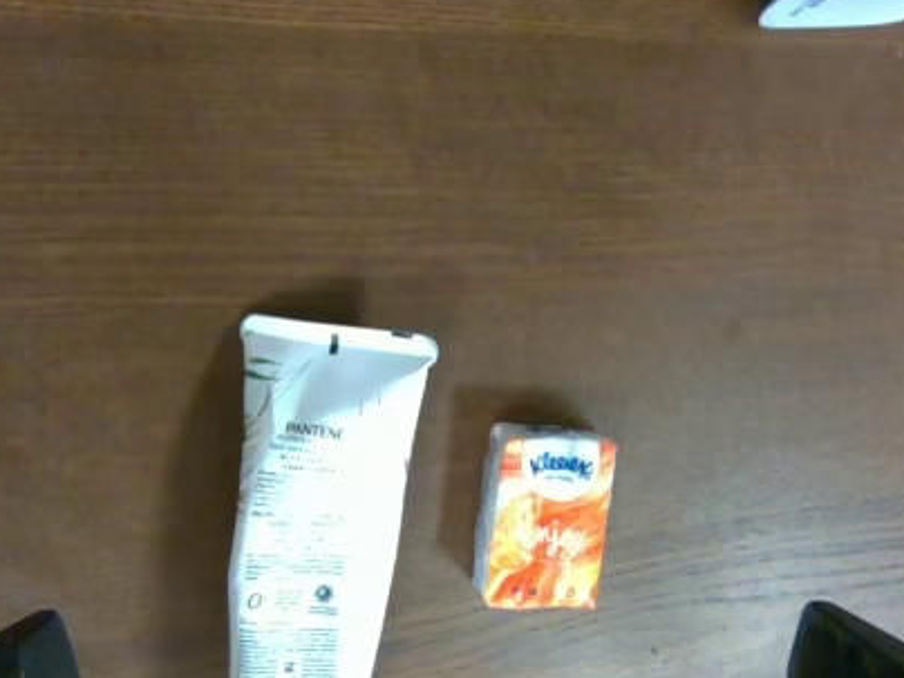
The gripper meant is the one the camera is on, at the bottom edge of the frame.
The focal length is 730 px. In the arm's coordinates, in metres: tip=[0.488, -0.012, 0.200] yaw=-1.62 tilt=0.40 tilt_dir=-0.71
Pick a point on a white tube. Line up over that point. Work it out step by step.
White tube: pixel (334, 379)
Where the gripper would land: (312, 416)
Error right in the image: about 0.008 m
Error up in the image: about 0.012 m
Image right, in the arm's axes = (cos(yaw), sin(yaw)) = (cos(-1.62), sin(-1.62)) = (-0.049, -0.999)
Image up, in the arm's axes = (-sin(yaw), cos(yaw)) = (0.999, -0.049)
Move = error right * image right + error up * image up = 0.008 * (-0.049, -0.999) + 0.012 * (0.999, -0.049) = (0.012, -0.009) m
Goal = tip + move = (0.488, -0.012) + (0.012, -0.009) = (0.500, -0.021) m
Length of the move = sqrt(0.012^2 + (-0.009)^2) = 0.015 m
Lined up to begin with (within 0.02 m)? 0.015 < 0.02, so yes
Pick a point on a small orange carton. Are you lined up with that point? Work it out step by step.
Small orange carton: pixel (549, 464)
Where the gripper would land: (312, 416)
Error right in the image: about 0.095 m
Error up in the image: about -0.025 m
Image right, in the arm's axes = (cos(yaw), sin(yaw)) = (cos(-1.62), sin(-1.62)) = (-0.049, -0.999)
Image up, in the arm's axes = (-sin(yaw), cos(yaw)) = (0.999, -0.049)
Move = error right * image right + error up * image up = 0.095 * (-0.049, -0.999) + (-0.025) * (0.999, -0.049) = (-0.030, -0.094) m
Goal = tip + move = (0.488, -0.012) + (-0.030, -0.094) = (0.458, -0.106) m
Length of the move = sqrt((-0.030)^2 + (-0.094)^2) = 0.099 m
Lined up (within 0.02 m)? 0.099 >= 0.02, so no
